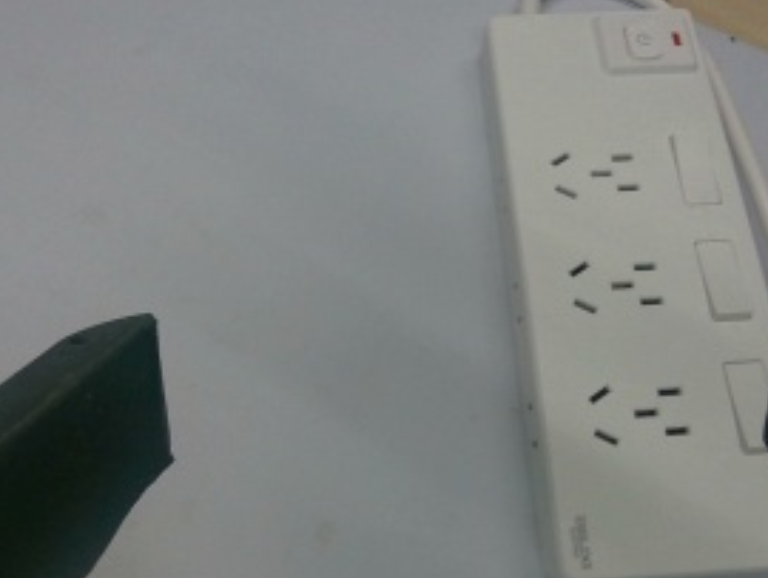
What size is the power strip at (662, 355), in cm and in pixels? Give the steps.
True size ≈ 20.7 cm
Opposite edges: (618, 13), (691, 572)
Size in the image = √((691 - 618)² + (572 - 13)²) = 564 px
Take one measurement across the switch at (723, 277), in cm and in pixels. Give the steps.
True size ≈ 3.0 cm
Opposite edges: (715, 239), (733, 320)
Size in the image = √((733 - 715)² + (320 - 239)²) = 83 px
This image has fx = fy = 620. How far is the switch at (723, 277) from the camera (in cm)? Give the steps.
Depth = focal length × true size / size in the image = 620 × 3.0 / 83 = 22.4 cm
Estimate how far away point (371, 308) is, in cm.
23.5
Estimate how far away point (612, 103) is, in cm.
23.7
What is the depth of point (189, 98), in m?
0.266
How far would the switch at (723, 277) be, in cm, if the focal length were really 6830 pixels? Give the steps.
Depth = focal length × true size / size in the image = 6830 × 3.0 / 83 = 246.9 cm
